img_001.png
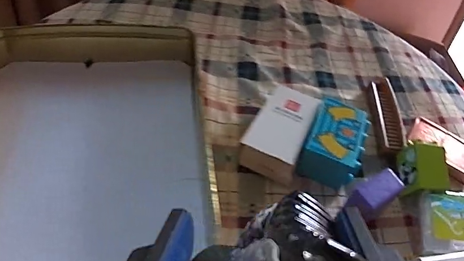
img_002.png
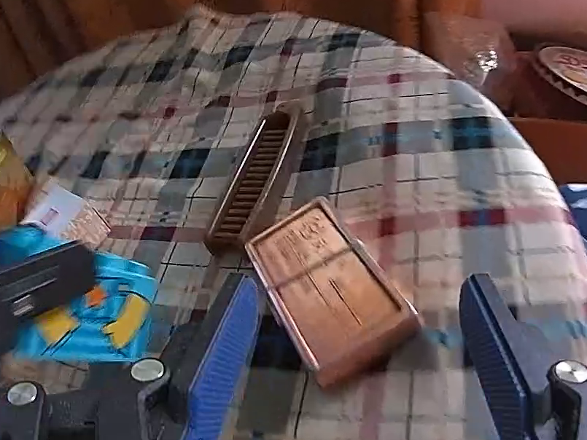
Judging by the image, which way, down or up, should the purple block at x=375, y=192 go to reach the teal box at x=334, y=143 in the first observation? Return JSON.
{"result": "up"}

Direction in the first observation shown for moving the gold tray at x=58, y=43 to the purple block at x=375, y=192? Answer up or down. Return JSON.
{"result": "down"}

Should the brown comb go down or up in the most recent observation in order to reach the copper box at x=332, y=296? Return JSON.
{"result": "down"}

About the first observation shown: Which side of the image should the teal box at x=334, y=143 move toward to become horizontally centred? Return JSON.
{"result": "left"}

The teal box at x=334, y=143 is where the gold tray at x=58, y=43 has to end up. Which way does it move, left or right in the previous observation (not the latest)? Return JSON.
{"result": "right"}

